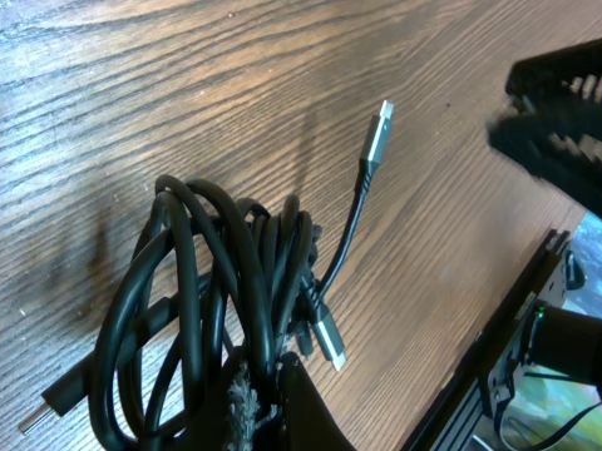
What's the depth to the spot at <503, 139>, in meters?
Around 0.166 m
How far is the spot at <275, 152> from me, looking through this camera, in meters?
Around 0.211 m
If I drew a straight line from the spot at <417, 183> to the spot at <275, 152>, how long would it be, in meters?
Around 0.137 m
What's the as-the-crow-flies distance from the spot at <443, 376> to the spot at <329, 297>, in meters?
Around 0.194 m
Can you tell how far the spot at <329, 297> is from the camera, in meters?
Around 0.257 m
